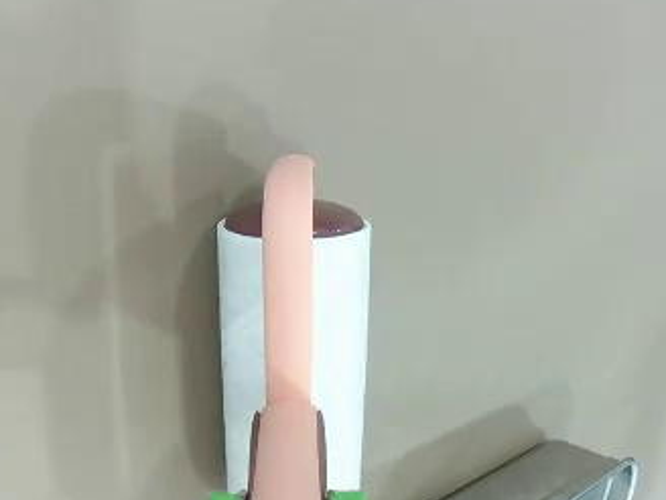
Find the distance between the spot at pixel <652, 167> and the camera.
Answer: ~45.4 centimetres.
dist the white roll near <340, 350> to the spot at pixel <204, 173>?
Answer: ~6.7 centimetres.
Can you tell how far the white roll near <340, 350> is from the camera?
Answer: ~20.1 centimetres.
What's the depth of the spot at pixel <63, 377> in this frame?
Answer: ~19.8 centimetres.
Of the two, the spot at pixel <204, 173> and the spot at pixel <70, 183>, which is closest to the camera?
Answer: The spot at pixel <70, 183>.
Please compute the straight-line distance between the spot at pixel <114, 427> and the spot at pixel <652, 167>.
Answer: ~38.3 centimetres.
What distance separates the spot at pixel <112, 299> from the camera?
Answer: ~20.5 centimetres.
Are the camera and the spot at pixel <114, 427> more than 9 centimetres apart? Return a boolean.
Answer: True
